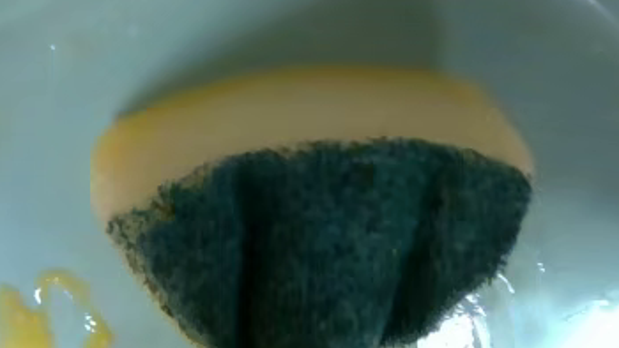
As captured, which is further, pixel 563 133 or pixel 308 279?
pixel 563 133

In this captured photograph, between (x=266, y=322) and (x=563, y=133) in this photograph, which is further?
(x=563, y=133)

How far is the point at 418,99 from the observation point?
0.306 feet

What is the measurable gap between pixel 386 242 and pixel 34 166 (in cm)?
5.6

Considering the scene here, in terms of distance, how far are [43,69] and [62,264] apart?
0.03m

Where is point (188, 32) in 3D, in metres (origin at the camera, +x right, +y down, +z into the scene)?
(-0.018, -0.021, 0.088)

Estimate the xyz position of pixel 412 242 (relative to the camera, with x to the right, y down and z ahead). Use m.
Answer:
(0.015, 0.010, 0.084)

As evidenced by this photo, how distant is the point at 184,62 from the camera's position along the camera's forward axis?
8.9cm

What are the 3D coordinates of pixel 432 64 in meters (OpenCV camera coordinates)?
(0.020, -0.018, 0.096)

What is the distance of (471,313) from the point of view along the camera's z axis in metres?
0.11

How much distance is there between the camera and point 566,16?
0.09 metres

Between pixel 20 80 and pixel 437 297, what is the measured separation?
0.07 meters

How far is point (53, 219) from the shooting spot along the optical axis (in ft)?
0.31

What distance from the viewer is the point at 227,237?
79 millimetres

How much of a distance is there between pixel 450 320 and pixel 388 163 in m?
0.04

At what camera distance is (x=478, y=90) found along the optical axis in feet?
0.32

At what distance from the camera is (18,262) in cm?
9.5

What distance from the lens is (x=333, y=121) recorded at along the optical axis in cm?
8.8

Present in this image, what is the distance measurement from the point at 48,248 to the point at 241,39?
47 millimetres
